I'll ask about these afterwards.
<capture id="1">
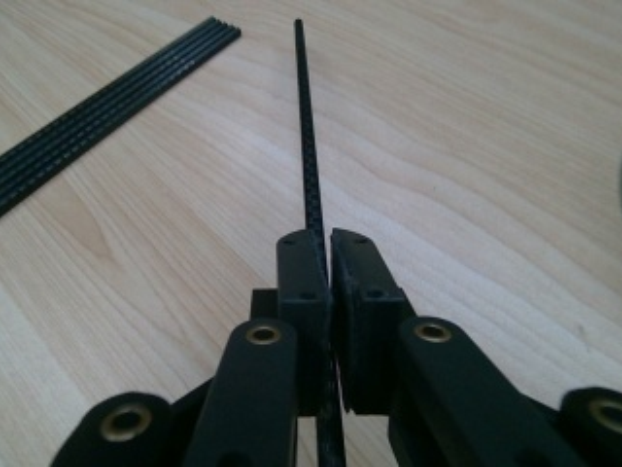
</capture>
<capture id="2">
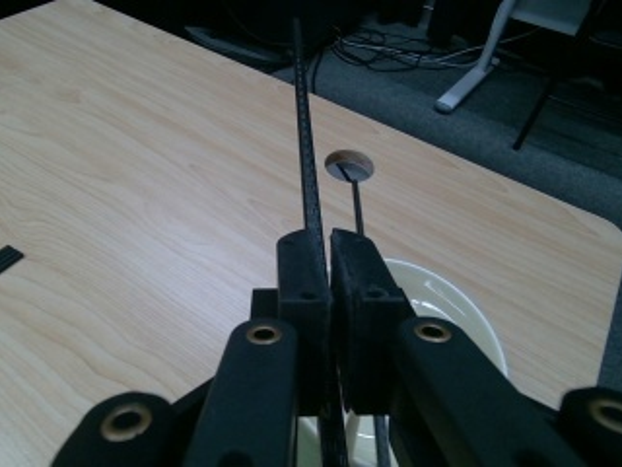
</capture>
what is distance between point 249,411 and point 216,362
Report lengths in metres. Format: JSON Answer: {"estimate_m": 0.248}
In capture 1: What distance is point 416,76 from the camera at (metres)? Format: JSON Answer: {"estimate_m": 0.219}
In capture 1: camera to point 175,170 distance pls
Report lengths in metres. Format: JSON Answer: {"estimate_m": 0.193}
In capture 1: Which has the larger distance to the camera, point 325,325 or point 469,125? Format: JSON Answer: {"estimate": "point 469,125"}
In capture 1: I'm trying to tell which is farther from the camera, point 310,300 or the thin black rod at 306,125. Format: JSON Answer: {"estimate": "thin black rod at 306,125"}
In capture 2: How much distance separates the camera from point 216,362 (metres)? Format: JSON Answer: {"estimate_m": 0.285}
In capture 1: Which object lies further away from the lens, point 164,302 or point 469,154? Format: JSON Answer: {"estimate": "point 469,154"}
